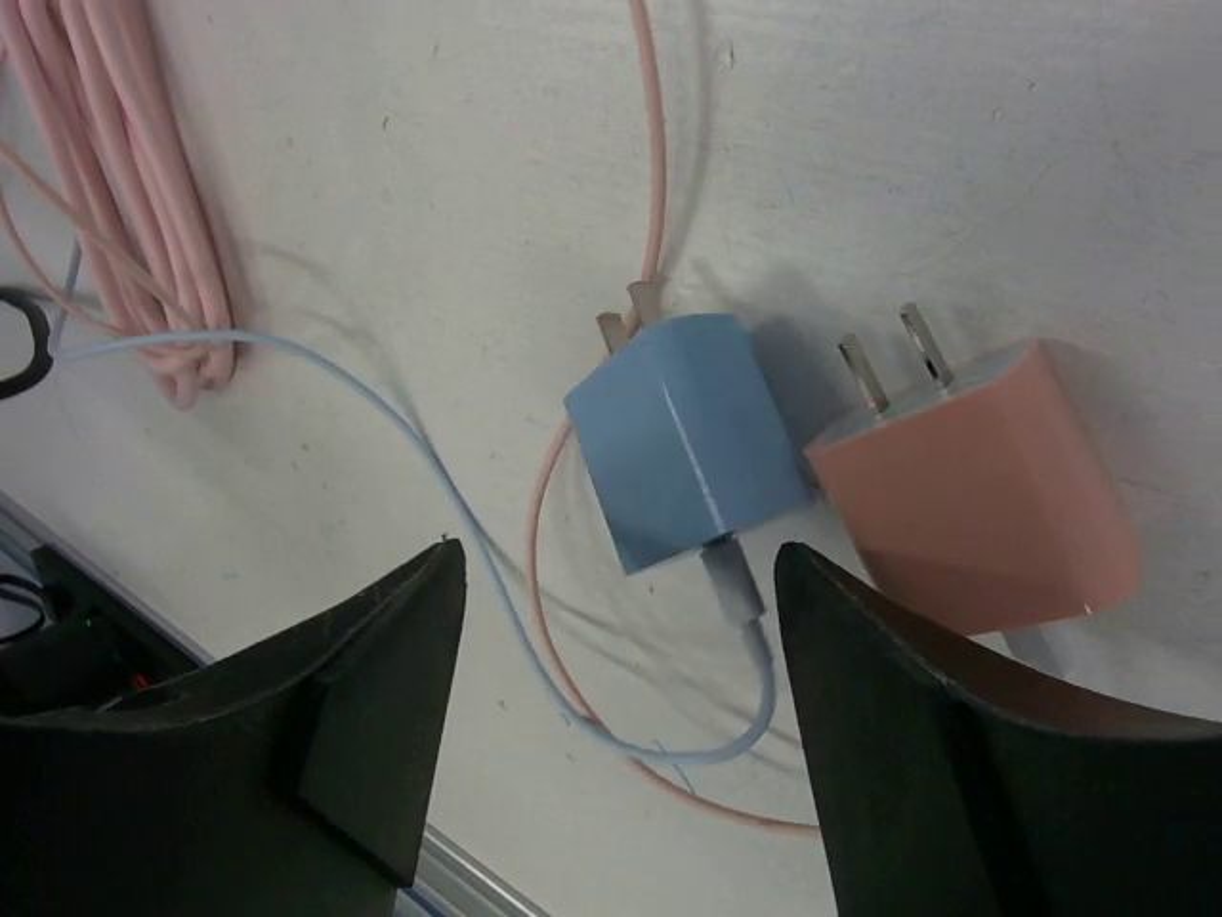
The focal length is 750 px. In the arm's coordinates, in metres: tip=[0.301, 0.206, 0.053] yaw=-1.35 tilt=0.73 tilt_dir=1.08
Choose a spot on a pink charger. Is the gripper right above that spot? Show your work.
Pink charger: pixel (974, 497)
Spot straight below the gripper: (659, 530)
Offset right in the picture ≈ 0.059 m
Offset up in the picture ≈ 0.024 m
Picture right, in the arm's axes = (cos(yaw), sin(yaw)) = (cos(-1.35), sin(-1.35)) = (0.219, -0.976)
Picture up, in the arm's axes = (-sin(yaw), cos(yaw)) = (0.976, 0.219)
Move = offset right · picture right + offset up · picture up = 0.059 · (0.219, -0.976) + 0.024 · (0.976, 0.219) = (0.036, -0.052) m
Goal = tip + move = (0.301, 0.206) + (0.036, -0.052) = (0.337, 0.154) m
Length of the move = √(0.036² + (-0.052)²) = 0.063 m
Lined up (within 0.02 m)? 0.063 ≥ 0.02, so no
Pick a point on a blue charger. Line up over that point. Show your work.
Blue charger: pixel (678, 447)
Spot straight below the gripper: (659, 530)
Offset right in the picture ≈ 0.004 m
Offset up in the picture ≈ 0.021 m
Picture right, in the arm's axes = (cos(yaw), sin(yaw)) = (cos(-1.35), sin(-1.35)) = (0.219, -0.976)
Picture up, in the arm's axes = (-sin(yaw), cos(yaw)) = (0.976, 0.219)
Move = offset right · picture right + offset up · picture up = 0.004 · (0.219, -0.976) + 0.021 · (0.976, 0.219) = (0.021, 0.001) m
Goal = tip + move = (0.301, 0.206) + (0.021, 0.001) = (0.322, 0.207) m
Length of the move = √(0.021² + 0.001²) = 0.021 m
Lined up before the move (within 0.02 m)? 0.021 ≥ 0.02, so no
